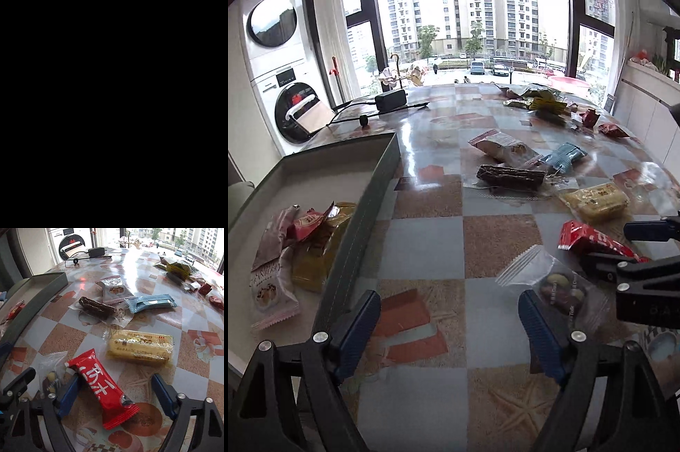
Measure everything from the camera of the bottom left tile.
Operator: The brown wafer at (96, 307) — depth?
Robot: 15.7 cm
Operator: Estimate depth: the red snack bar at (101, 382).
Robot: 9.5 cm
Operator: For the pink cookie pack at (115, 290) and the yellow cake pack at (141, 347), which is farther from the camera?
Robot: the pink cookie pack
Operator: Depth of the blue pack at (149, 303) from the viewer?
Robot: 15.3 cm
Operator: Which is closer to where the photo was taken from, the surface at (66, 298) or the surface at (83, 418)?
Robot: the surface at (83, 418)
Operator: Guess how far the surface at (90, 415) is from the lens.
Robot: 9.5 cm
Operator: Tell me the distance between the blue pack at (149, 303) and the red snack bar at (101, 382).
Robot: 13.3 cm
